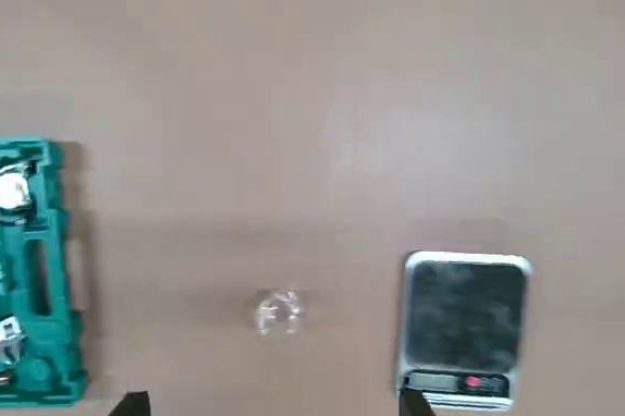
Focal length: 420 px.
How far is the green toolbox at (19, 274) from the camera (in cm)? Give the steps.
Real size ≈ 34.7 cm
Edges: (19, 139), (19, 406)
Size in the image = 406 − 139 = 267 px
Depth = focal length × real size / size in the image = 420 × 34.7 / 267 = 54.6 cm
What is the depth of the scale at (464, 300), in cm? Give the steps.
Real size ≈ 14.1 cm
Edges: (402, 325), (521, 334)
Size in the image = √((521 − 402)² + (334 − 325)²) = 119 px
Depth = focal length × real size / size in the image = 420 × 14.1 / 119 = 49.8 cm
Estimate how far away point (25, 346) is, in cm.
55.1
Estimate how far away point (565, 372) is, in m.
0.539
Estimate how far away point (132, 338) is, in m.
0.572
